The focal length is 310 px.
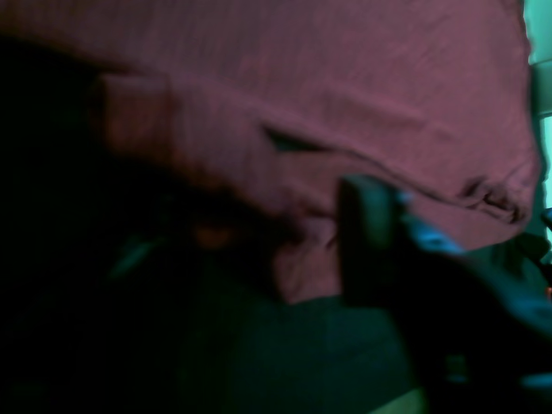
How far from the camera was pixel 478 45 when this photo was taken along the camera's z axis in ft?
1.147

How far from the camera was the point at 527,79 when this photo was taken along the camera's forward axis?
0.510m

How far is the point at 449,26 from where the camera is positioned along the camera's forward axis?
298 mm

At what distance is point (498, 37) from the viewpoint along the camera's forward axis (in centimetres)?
39.8

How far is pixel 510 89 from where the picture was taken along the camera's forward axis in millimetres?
422

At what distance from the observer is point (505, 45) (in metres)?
0.421

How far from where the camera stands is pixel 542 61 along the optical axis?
656mm

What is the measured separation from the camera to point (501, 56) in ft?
1.324
